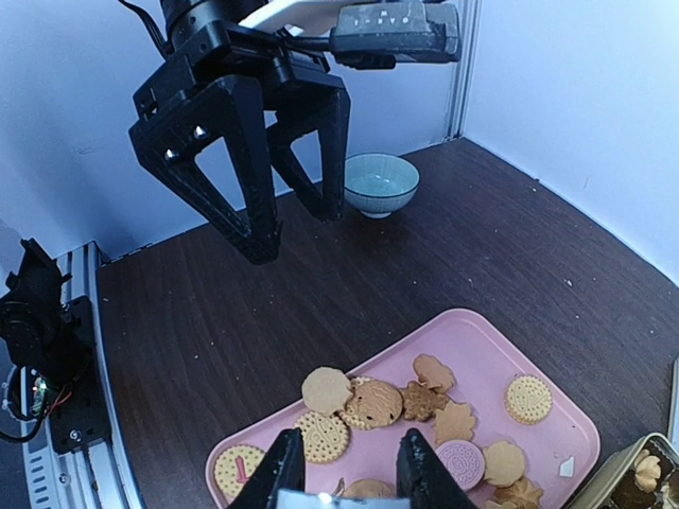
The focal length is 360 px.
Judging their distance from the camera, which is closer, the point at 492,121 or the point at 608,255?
the point at 608,255

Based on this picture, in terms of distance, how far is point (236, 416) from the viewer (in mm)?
291

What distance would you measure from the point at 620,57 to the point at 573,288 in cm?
35.9

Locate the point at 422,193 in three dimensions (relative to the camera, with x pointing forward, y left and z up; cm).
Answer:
(53.8, -11.9, 9.0)

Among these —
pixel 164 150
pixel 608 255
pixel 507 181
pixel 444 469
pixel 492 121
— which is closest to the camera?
pixel 444 469

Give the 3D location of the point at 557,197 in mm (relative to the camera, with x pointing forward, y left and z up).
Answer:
(540, -365, 93)

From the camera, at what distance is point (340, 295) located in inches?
15.52

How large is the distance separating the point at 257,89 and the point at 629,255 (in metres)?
0.575

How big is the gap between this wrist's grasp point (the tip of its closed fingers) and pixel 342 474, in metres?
0.203

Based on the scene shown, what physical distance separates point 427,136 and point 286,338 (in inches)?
21.12

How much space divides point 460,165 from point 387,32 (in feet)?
1.713

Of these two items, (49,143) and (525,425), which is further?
(49,143)

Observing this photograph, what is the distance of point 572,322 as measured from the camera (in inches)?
14.11

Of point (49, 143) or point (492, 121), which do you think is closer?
point (49, 143)

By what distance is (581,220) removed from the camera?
49.8 centimetres

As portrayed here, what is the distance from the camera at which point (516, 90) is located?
568 millimetres

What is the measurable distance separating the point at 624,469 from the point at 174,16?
42.5cm

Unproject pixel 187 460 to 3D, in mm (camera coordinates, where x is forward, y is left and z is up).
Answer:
(256, 136, -181)

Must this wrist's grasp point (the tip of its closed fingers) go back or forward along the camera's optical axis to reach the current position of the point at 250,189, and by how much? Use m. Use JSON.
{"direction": "forward", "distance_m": 0.046}

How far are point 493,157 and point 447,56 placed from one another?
568mm

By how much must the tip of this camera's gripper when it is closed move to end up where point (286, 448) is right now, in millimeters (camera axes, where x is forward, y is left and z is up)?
(-13, 16, 6)

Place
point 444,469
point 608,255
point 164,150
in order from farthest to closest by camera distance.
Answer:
point 608,255 → point 164,150 → point 444,469

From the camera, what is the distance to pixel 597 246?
17.84 inches

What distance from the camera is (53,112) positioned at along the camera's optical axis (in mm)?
326

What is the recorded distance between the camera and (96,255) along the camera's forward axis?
1.464 feet

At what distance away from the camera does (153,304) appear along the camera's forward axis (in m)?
0.379

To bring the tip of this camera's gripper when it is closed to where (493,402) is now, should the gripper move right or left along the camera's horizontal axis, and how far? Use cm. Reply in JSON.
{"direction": "right", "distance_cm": 13.6}
